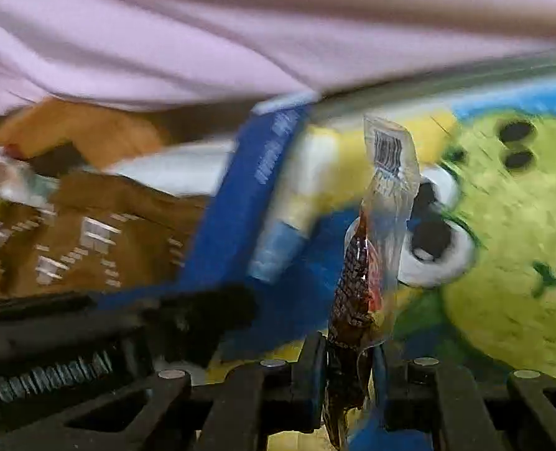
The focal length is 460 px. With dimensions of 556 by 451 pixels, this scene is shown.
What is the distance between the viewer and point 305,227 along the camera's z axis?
0.320 m

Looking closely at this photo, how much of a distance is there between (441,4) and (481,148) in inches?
3.76

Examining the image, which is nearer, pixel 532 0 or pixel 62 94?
pixel 532 0

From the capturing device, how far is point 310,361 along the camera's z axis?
0.109m

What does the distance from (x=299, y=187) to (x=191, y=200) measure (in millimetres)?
107

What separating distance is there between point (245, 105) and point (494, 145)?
0.722 ft

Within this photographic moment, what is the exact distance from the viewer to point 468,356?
0.686ft

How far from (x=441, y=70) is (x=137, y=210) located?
0.881 ft

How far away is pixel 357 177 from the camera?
0.328 metres

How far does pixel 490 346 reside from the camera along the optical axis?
0.205m

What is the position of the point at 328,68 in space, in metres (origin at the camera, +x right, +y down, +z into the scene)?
(0.033, -0.111, 0.314)

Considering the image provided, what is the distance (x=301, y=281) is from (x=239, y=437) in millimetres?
234

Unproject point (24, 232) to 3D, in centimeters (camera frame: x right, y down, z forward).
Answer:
(-25.4, 0.5, 41.5)

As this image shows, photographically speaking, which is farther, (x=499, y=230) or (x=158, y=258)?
(x=158, y=258)

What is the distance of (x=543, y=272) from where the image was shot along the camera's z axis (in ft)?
0.681

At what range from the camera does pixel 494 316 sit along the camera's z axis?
8.36 inches

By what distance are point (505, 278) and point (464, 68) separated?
146mm

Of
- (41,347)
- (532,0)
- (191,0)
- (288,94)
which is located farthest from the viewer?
(288,94)

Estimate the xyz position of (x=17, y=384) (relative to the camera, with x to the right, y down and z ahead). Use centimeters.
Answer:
(-6.9, 4.0, 10.2)

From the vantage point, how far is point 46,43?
0.380 metres

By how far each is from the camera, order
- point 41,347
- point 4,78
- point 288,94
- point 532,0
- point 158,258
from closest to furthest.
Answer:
point 41,347 < point 532,0 < point 288,94 < point 158,258 < point 4,78

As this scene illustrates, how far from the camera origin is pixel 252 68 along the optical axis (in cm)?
33.5

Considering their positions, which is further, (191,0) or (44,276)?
(44,276)
